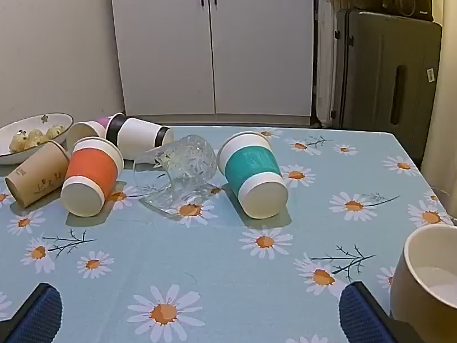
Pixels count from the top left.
If the image were flipped only top to bottom, which side of the tan paper cup @ (39,175) would the teal-banded cup @ (247,162) be on, right or left? -> right
If this photo were mirrored by mistake, on which side of the tan paper cup @ (39,175) would the teal-banded cup @ (247,162) appear, left or right? -> left
